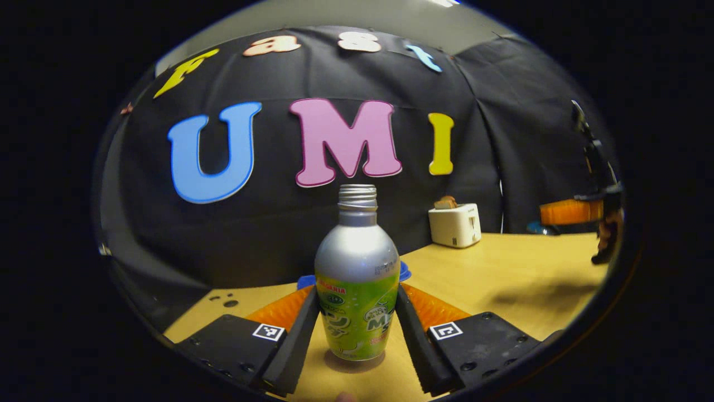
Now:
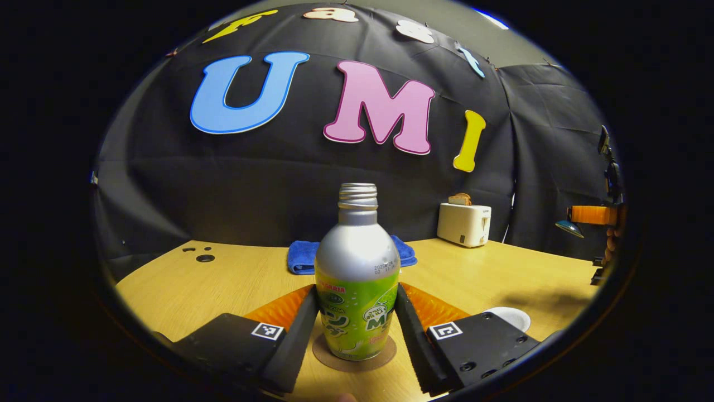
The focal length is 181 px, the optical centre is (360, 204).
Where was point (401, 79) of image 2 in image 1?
[355, 104]
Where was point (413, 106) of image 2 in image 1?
[374, 129]
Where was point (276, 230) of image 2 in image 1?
[282, 270]
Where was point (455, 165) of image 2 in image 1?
[432, 172]
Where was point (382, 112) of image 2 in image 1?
[345, 145]
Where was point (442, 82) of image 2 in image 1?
[397, 92]
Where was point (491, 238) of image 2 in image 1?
[486, 231]
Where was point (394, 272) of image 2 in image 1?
moved
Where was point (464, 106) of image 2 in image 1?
[426, 110]
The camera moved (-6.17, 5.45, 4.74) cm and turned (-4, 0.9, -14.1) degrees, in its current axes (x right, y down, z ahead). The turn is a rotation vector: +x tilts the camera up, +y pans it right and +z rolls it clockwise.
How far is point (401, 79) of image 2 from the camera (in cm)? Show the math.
Same point in image 1: (355, 104)
Lens distortion: too large to triangulate
Estimated depth ~ 43.4 cm
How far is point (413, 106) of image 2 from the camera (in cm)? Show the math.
Same point in image 1: (374, 129)
Lens distortion: too large to triangulate
Estimated depth ~ 46.9 cm
